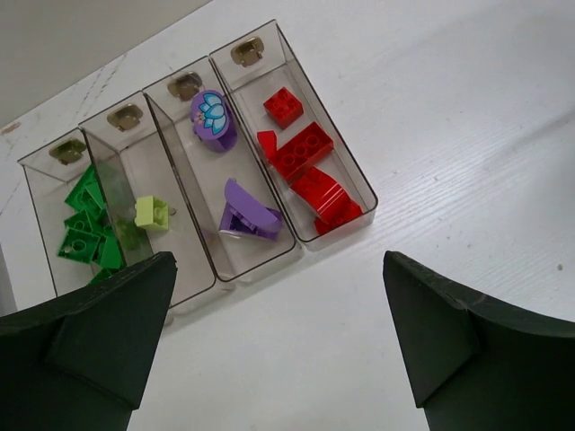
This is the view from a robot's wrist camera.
Input: The surface at (336, 16) and the surface at (216, 359): which is further from the camera?
Output: The surface at (336, 16).
